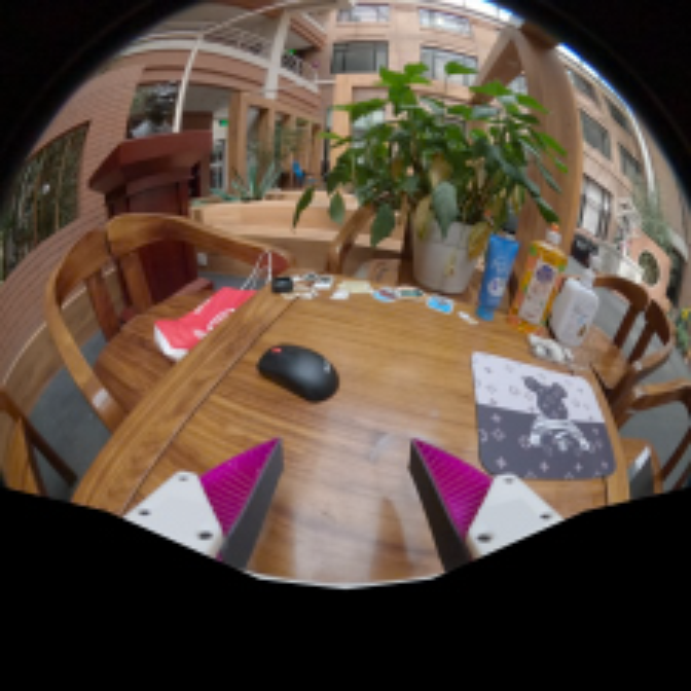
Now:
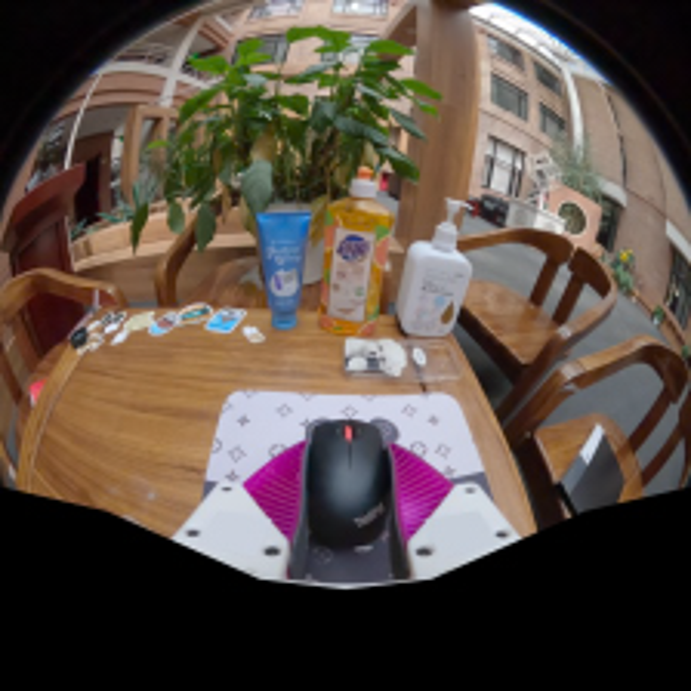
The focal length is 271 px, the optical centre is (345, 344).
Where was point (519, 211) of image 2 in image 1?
[606, 254]
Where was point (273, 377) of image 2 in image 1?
[493, 348]
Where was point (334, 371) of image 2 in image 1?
[525, 352]
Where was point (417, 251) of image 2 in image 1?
[572, 284]
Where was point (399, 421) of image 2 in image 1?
[565, 386]
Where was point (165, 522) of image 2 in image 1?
[449, 432]
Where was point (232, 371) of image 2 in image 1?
[465, 339]
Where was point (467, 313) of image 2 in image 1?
hidden
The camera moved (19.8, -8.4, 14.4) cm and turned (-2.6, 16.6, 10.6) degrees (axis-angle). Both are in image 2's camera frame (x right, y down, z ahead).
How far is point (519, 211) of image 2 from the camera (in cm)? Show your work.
In image 1: (606, 254)
Lens distortion: too large to triangulate
Depth: about 414.7 cm
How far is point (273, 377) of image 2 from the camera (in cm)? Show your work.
In image 1: (493, 348)
Lens distortion: too large to triangulate
Depth: about 30.1 cm
